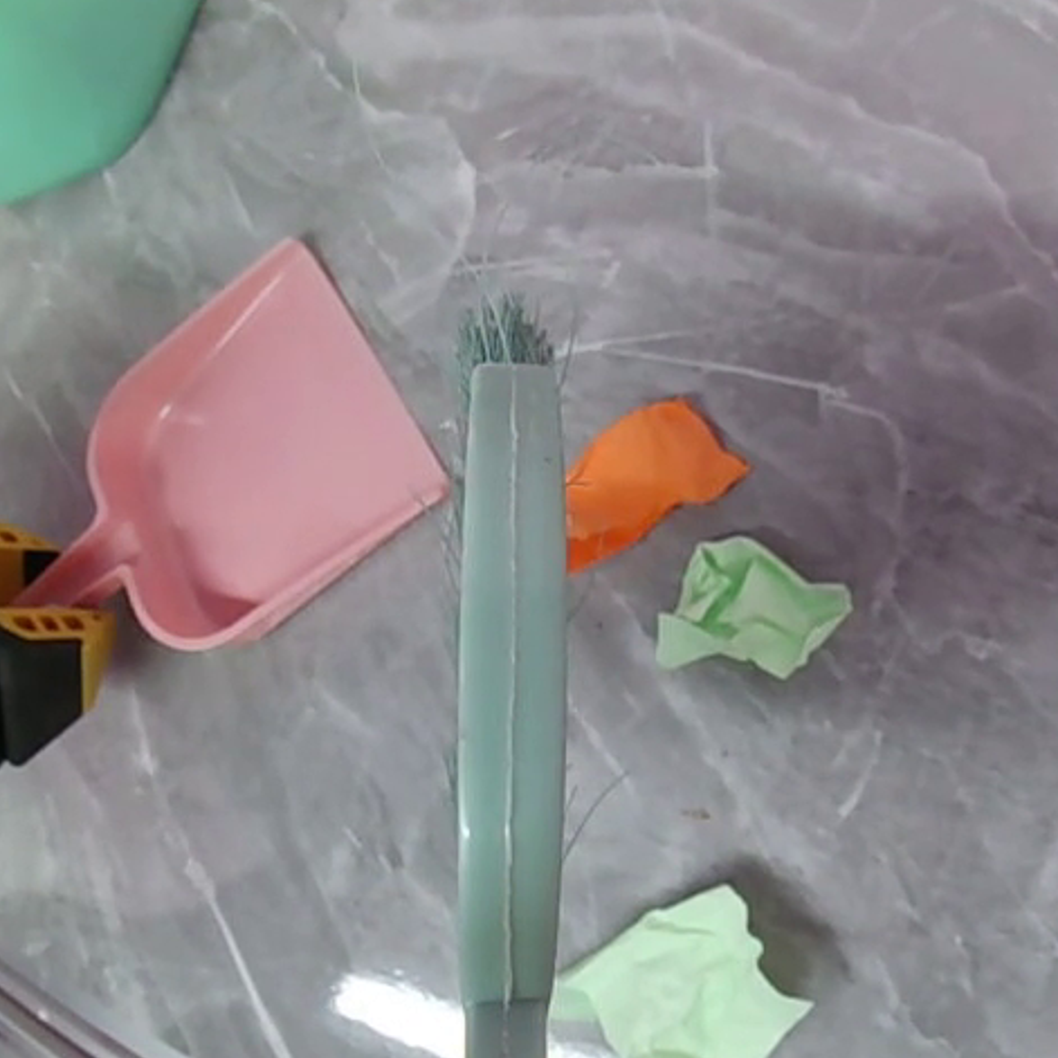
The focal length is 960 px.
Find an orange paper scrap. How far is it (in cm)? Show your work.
Pixel: (659, 461)
Edges: (609, 427), (659, 520)
Span in pixels = √((659 - 609)² + (520 - 427)²) = 106 px
Physical span ≈ 3.3 cm
Depth = focal length × physical span / span in pixels = 960 × 3.3 / 106 = 29.9 cm
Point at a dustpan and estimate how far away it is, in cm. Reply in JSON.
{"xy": [261, 457], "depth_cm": 36.5}
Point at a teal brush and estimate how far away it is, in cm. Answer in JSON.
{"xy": [511, 612], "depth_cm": 8.3}
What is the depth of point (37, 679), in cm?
31.9
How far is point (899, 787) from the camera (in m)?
0.253
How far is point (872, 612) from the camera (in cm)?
26.0
